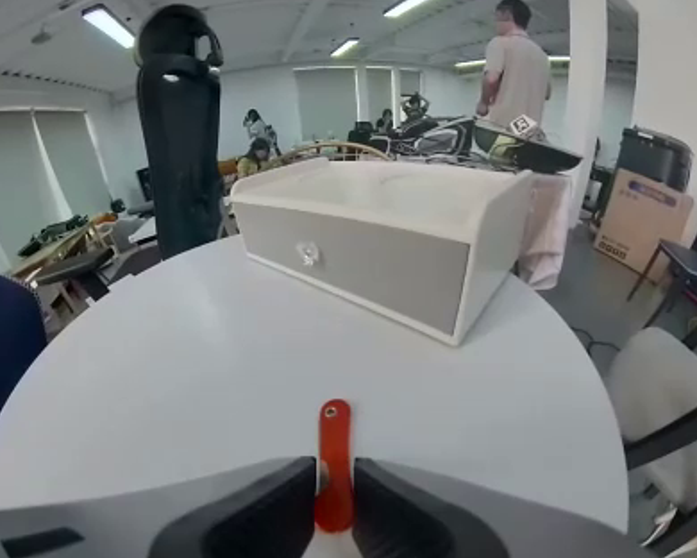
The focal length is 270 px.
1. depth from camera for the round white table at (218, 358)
about 16.6 cm
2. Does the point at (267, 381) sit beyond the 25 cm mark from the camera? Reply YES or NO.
NO
